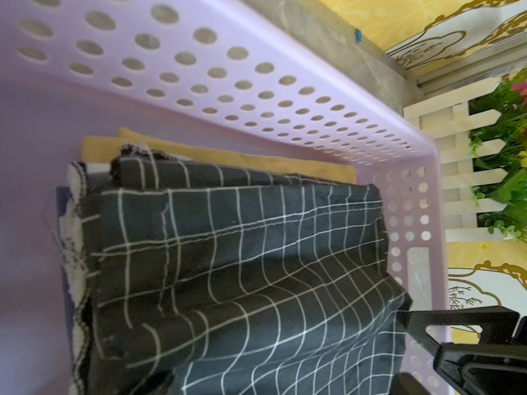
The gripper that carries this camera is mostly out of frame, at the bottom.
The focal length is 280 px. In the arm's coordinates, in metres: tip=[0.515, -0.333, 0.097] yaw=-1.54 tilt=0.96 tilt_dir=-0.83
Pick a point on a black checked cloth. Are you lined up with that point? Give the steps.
Black checked cloth: pixel (244, 295)
Going straight down, the gripper lands at: (239, 369)
Offset right in the image ≈ 0.007 m
Offset up in the image ≈ 0.027 m
Image right, in the arm's axes = (cos(yaw), sin(yaw)) = (cos(-1.54), sin(-1.54)) = (0.031, -1.000)
Image up, in the arm's axes = (-sin(yaw), cos(yaw)) = (1.000, 0.031)
Move = offset right × image right + offset up × image up = 0.007 × (0.031, -1.000) + 0.027 × (1.000, 0.031) = (0.027, -0.006) m
New position = tip + move = (0.515, -0.333) + (0.027, -0.006) = (0.542, -0.339) m
Length of the move = √(0.027² + (-0.006)²) = 0.028 m
Lined up (within 0.02 m)? 0.028 ≥ 0.02, so no
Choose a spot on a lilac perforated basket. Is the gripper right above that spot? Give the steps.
Lilac perforated basket: pixel (14, 74)
Going straight down, the gripper lands at: (239, 369)
Offset right in the image ≈ -0.070 m
Offset up in the image ≈ 0.108 m
Image right, in the arm's axes = (cos(yaw), sin(yaw)) = (cos(-1.54), sin(-1.54)) = (0.031, -1.000)
Image up, in the arm's axes = (-sin(yaw), cos(yaw)) = (1.000, 0.031)
Move = offset right × image right + offset up × image up = -0.070 × (0.031, -1.000) + 0.108 × (1.000, 0.031) = (0.106, 0.073) m
New position = tip + move = (0.515, -0.333) + (0.106, 0.073) = (0.621, -0.260) m
Length of the move = √(0.106² + 0.073²) = 0.129 m
Lined up (within 0.02 m)? 0.129 ≥ 0.02, so no
